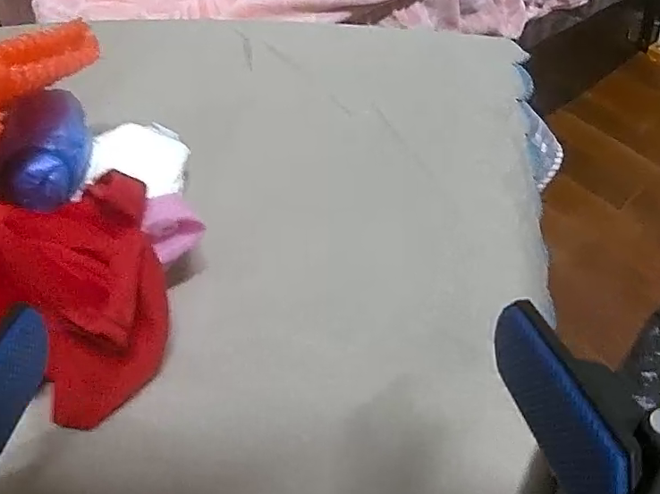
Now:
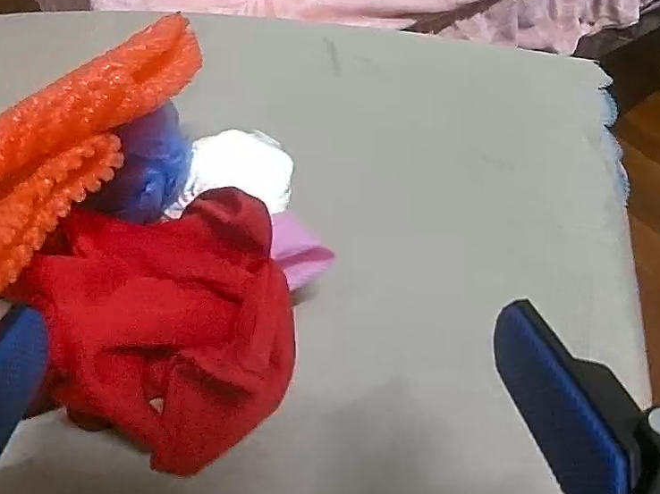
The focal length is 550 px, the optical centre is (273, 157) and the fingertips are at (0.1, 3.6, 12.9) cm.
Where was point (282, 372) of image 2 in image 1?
[156, 335]
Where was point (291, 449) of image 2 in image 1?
[180, 414]
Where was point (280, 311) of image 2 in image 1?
[147, 277]
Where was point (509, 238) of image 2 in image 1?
[402, 212]
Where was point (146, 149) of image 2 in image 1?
[44, 139]
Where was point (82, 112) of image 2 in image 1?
out of view
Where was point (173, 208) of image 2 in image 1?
[76, 196]
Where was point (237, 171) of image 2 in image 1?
[128, 158]
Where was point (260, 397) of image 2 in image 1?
[136, 359]
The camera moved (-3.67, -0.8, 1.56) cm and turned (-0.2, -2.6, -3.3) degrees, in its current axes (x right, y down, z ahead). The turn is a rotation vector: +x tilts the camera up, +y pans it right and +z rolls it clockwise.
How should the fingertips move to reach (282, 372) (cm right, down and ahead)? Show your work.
Match in image 1: (156, 335)
Lens distortion: too large to triangulate
Depth by eye ≈ 16.1 cm
Right of the camera ≈ 0.3 cm
Down from the camera ≈ 6.6 cm
From the fingertips = (right, down, depth) - fingertips = (0.3, 6.6, 16.1) - (0.1, 3.6, 12.9) = (0.2, 3.0, 3.2) cm
Between the fingers? no
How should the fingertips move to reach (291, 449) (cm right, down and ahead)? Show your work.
Match in image 1: (180, 414)
Lens distortion: too large to triangulate
Depth by eye ≈ 16.1 cm
Right of the camera ≈ 0.6 cm
Down from the camera ≈ 9.5 cm
From the fingertips = (right, down, depth) - fingertips = (0.6, 9.5, 16.1) - (0.1, 3.6, 12.9) = (0.5, 5.9, 3.2) cm
Between the fingers? no
